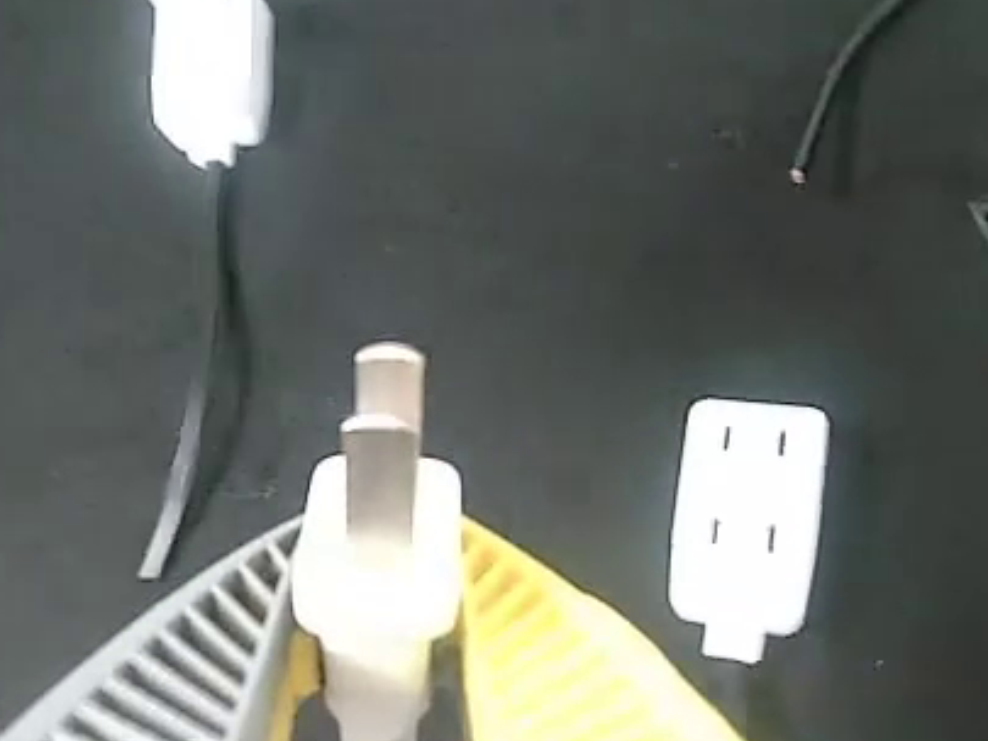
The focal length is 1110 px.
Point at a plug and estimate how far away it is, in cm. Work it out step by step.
Position in the image: (376, 559)
Edges: (293, 591), (459, 591)
Span in pixels = 459 − 293 = 166 px
Actual span ≈ 1.7 cm
Distance from the camera = focal length × actual span / span in pixels = 1110 × 1.7 / 166 = 11.4 cm
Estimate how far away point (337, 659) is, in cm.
11.6
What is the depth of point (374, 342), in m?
0.304
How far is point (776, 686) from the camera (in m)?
0.251
